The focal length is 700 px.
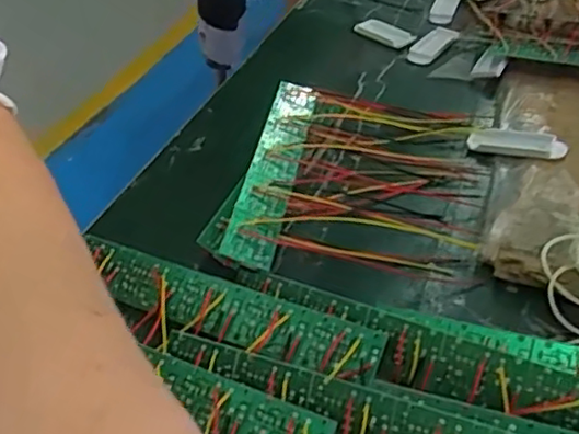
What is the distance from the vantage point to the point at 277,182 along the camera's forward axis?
1.288 feet

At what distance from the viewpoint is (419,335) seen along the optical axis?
0.990 ft

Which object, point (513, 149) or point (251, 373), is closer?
point (251, 373)

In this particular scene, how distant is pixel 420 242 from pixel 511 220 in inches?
1.96

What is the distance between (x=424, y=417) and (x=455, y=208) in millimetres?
163

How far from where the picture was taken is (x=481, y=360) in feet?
0.95

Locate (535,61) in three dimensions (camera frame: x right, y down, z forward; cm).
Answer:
(18.1, -11.4, 51.7)

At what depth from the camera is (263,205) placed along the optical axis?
377 millimetres

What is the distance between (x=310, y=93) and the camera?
474 mm

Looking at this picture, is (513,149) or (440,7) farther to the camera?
(440,7)

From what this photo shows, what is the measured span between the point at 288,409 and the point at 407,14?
44.5 cm

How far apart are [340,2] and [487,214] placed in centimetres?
34.1

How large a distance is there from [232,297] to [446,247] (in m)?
0.12

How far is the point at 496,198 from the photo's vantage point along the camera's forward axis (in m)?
0.41

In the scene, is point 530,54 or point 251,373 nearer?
point 251,373

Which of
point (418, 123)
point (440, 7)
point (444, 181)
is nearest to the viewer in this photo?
point (444, 181)

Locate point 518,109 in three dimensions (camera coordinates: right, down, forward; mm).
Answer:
(160, -76, 493)

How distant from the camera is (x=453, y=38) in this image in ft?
1.90

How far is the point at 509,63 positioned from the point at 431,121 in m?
0.09

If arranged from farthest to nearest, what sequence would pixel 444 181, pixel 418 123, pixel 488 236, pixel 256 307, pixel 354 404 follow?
pixel 418 123 → pixel 444 181 → pixel 488 236 → pixel 256 307 → pixel 354 404

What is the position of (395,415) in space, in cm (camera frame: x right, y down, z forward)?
(4.0, 7.5, 27.2)

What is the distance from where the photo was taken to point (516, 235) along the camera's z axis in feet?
1.22

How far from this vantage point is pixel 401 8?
0.64 metres
